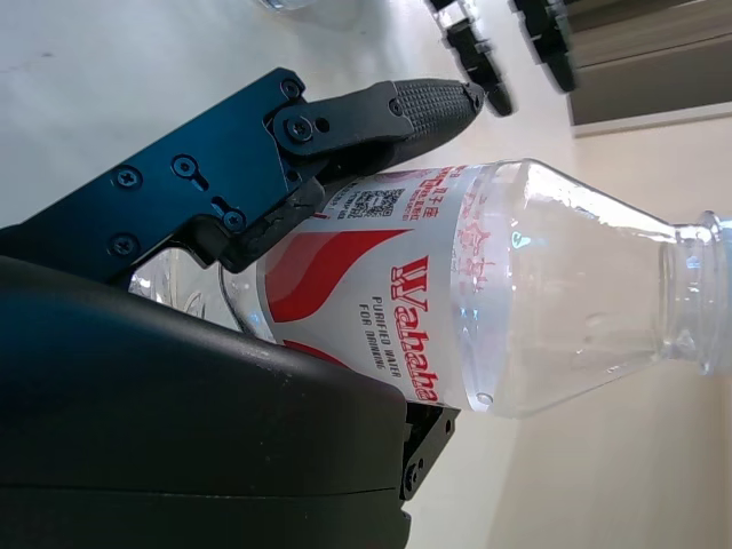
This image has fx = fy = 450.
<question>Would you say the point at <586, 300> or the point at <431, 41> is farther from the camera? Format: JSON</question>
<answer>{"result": "point at <431, 41>"}</answer>
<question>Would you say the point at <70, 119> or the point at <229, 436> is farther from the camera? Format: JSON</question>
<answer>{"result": "point at <70, 119>"}</answer>
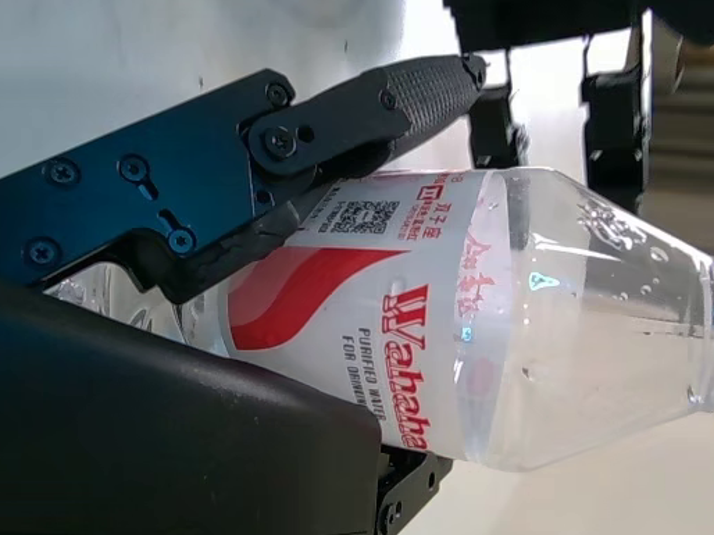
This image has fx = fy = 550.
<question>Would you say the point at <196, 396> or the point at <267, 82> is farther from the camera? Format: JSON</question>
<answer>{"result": "point at <267, 82>"}</answer>
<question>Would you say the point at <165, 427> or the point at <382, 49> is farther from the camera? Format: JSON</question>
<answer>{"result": "point at <382, 49>"}</answer>
